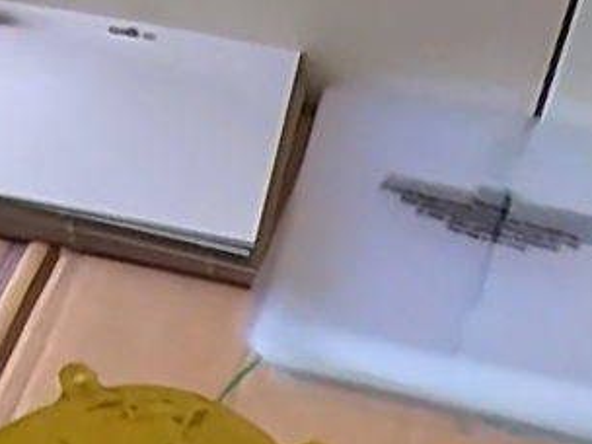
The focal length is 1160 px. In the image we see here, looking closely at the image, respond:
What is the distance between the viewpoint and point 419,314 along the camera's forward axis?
0.56m

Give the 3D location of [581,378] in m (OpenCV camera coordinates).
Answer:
(0.128, 0.070, 0.542)

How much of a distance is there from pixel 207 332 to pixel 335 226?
0.10 metres

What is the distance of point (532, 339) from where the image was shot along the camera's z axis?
1.828 ft

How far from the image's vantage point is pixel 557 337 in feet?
1.83

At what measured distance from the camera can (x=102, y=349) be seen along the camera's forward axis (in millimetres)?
525

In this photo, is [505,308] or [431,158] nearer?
[505,308]

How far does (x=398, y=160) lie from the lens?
63.8 cm

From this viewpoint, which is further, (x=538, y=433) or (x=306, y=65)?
(x=306, y=65)

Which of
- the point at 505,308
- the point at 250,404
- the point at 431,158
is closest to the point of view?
the point at 250,404

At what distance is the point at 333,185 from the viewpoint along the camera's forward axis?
616 mm

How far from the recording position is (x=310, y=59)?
683mm

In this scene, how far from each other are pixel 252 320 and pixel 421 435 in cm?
9.2

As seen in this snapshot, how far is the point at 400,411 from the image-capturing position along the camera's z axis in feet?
1.72

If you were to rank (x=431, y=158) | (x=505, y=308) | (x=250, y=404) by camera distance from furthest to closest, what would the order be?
(x=431, y=158) → (x=505, y=308) → (x=250, y=404)

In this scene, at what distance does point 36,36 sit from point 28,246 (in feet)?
0.49

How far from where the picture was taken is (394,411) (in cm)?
52.3

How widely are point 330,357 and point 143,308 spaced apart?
0.09 metres

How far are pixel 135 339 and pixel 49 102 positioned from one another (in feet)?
0.57

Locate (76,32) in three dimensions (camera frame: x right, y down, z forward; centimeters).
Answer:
(-12.8, -11.1, 66.5)

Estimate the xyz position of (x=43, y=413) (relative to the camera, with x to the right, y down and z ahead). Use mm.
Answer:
(-107, 82, 491)

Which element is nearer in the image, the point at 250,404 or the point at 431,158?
the point at 250,404

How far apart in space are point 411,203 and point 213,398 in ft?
0.55
